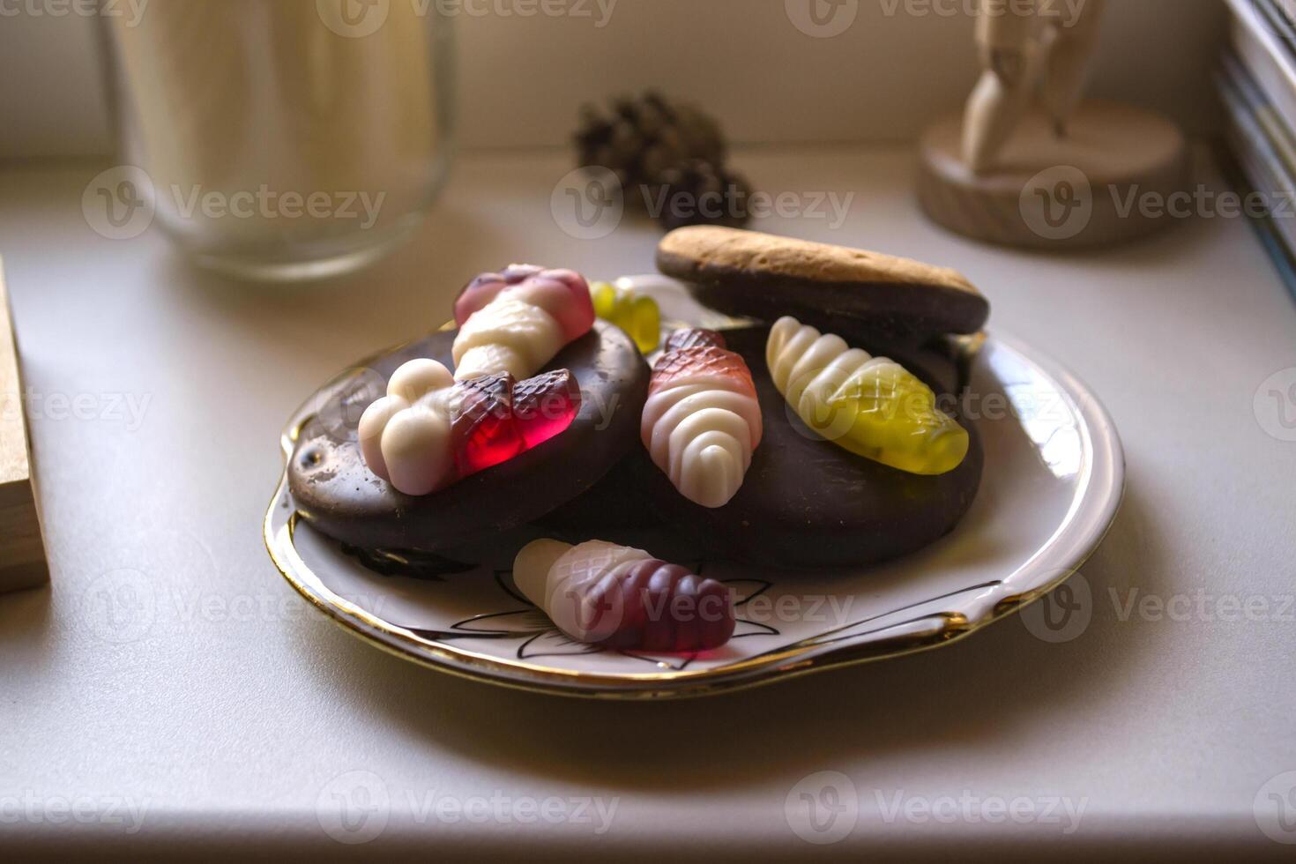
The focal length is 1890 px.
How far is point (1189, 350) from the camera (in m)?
0.42
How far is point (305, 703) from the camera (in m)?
0.32
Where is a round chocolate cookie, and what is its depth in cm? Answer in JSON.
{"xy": [480, 493], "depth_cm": 31.9}
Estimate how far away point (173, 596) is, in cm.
34.7
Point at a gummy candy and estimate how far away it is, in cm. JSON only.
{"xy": [622, 598], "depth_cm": 30.7}
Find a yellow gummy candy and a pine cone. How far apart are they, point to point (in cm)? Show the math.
Yellow gummy candy: pixel (862, 400), depth ≈ 33.4 cm
Pine cone: pixel (645, 138), depth ≈ 48.1 cm
Difference in the image plane ≈ 7.9 cm
Depth difference = 48.1 - 33.4 = 14.7 cm
Total distance = √(difference in the image plane² + depth difference²) = √(7.9² + 14.7²) = 16.7 cm
